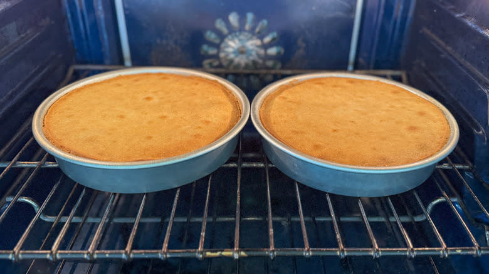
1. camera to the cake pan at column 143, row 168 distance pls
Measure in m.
0.551 m.
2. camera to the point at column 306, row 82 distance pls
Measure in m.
0.744 m.
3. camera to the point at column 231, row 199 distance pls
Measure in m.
0.720 m.
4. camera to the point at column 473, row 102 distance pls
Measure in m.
0.632 m.
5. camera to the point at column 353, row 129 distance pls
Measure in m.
0.633 m.
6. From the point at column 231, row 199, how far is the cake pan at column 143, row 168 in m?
0.197 m.
